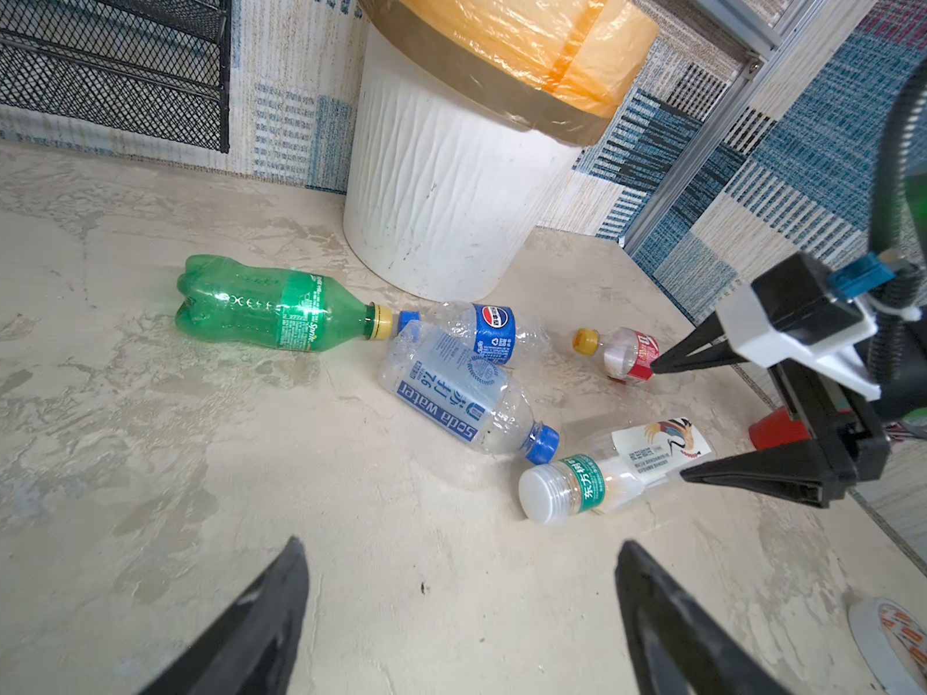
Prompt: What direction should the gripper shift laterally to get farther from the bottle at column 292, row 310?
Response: Right

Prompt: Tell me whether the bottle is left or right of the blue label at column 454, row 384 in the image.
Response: Left

